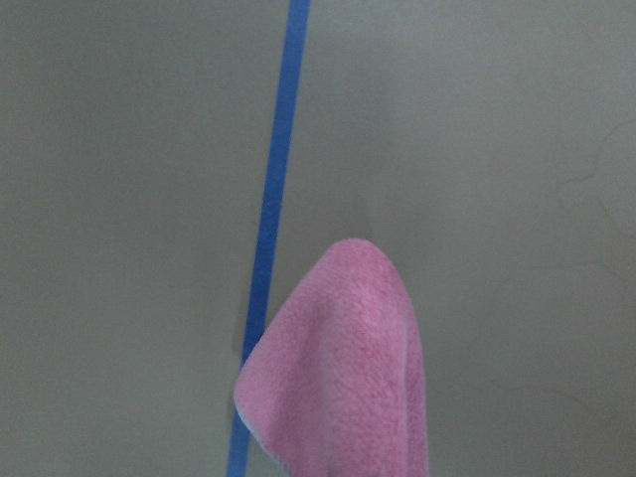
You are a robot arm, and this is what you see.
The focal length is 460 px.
The camera is separated from pixel (24, 192) by 22.6 cm.
From where the picture was taken, pixel (238, 265) is about 23.9 cm away.
Pixel (121, 424) is at a depth of 24.1 cm.
distance from pixel (275, 309) to pixel (133, 19) is roughly 16.1 cm
The estimated depth of pixel (275, 309) from the camera is 24.3 cm.
